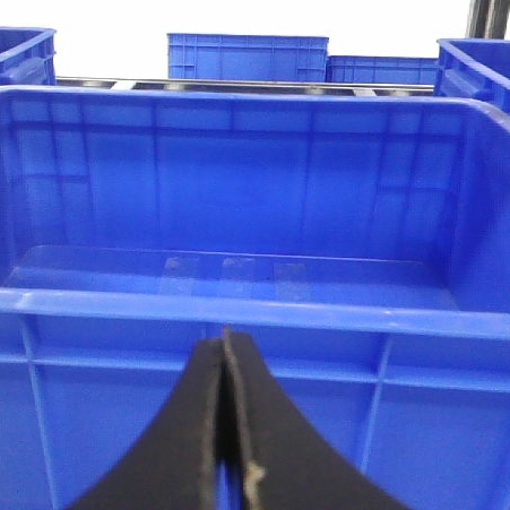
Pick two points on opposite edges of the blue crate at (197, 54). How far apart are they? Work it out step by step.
Physical span ≈ 42.3 cm
Edge pixels: (169, 55), (326, 59)
Apparent span = √((326 - 169)² + (59 - 55)²) = 157 px
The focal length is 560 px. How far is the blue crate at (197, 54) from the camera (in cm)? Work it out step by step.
Depth = focal length × physical span / apparent span = 560 × 42.3 / 157 = 150.9 cm
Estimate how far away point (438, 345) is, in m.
0.208
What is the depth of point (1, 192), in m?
0.497
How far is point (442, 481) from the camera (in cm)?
24.3
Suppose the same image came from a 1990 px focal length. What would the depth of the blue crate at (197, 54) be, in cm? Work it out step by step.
Depth = focal length × physical span / apparent span = 1990 × 42.3 / 157 = 536.2 cm
